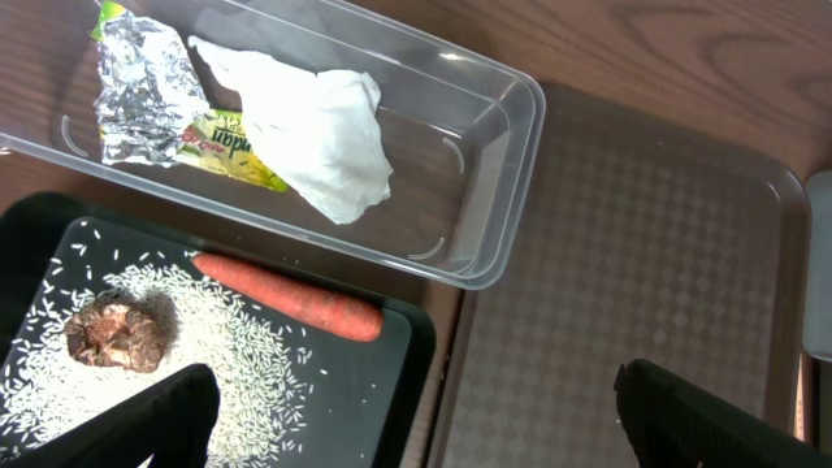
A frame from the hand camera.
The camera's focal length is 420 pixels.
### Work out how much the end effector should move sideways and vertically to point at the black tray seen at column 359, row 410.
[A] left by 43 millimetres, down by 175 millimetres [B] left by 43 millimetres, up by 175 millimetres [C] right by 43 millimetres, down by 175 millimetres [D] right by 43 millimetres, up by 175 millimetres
[A] left by 43 millimetres, down by 175 millimetres

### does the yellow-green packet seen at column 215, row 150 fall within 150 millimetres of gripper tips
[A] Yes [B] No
[B] No

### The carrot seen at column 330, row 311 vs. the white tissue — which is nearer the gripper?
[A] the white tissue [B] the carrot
[B] the carrot

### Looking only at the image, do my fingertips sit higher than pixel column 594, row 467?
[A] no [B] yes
[B] yes

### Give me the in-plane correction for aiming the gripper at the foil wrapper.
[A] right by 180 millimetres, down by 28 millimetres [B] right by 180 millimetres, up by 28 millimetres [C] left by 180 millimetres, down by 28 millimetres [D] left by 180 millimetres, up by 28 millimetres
[D] left by 180 millimetres, up by 28 millimetres

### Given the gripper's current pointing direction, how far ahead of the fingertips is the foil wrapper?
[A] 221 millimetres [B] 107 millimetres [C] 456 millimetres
[A] 221 millimetres

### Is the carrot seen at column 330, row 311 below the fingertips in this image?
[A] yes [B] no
[B] no

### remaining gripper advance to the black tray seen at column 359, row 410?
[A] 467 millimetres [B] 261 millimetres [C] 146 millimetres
[C] 146 millimetres

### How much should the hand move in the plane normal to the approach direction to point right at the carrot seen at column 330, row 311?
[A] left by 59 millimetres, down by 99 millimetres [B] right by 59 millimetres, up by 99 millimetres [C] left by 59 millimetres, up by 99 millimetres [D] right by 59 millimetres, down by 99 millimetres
[A] left by 59 millimetres, down by 99 millimetres

